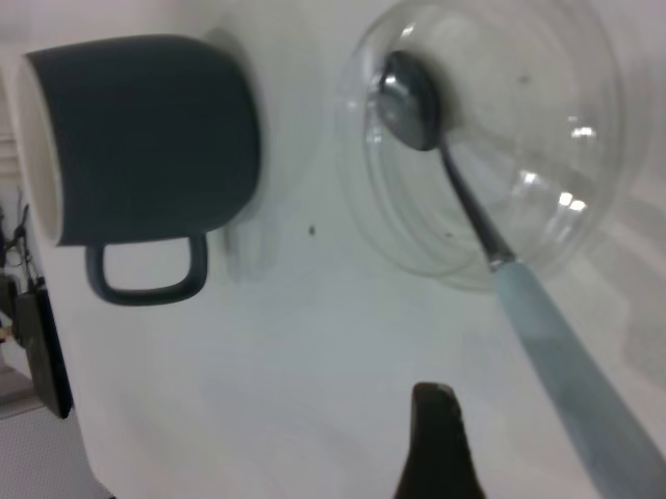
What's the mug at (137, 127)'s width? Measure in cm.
about 10.9 centimetres

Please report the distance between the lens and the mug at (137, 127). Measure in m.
about 0.252 metres

